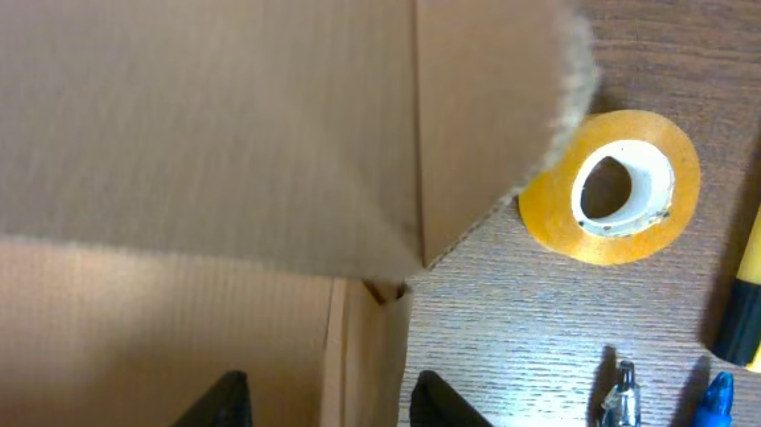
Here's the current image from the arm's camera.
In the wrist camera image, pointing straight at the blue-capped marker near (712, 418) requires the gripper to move down.
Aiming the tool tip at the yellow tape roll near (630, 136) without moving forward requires 10 cm to the right and 4 cm up.
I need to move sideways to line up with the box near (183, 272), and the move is 6 cm to the left.
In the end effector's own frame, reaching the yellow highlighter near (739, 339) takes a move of 16 cm to the right, 4 cm down and 6 cm forward.
